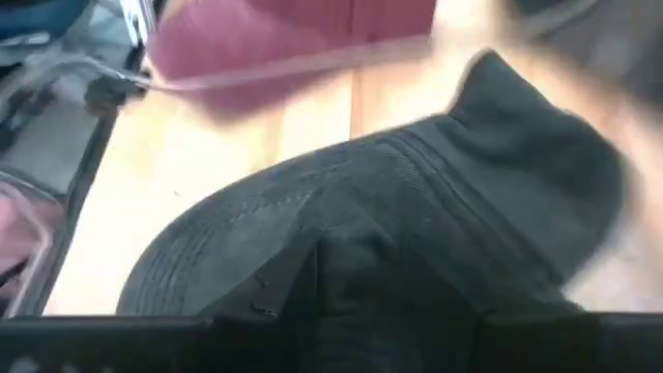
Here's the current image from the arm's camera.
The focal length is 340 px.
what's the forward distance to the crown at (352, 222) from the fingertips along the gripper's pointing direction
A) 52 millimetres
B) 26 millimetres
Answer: A
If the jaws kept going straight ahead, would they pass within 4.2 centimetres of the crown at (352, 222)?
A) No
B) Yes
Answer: B
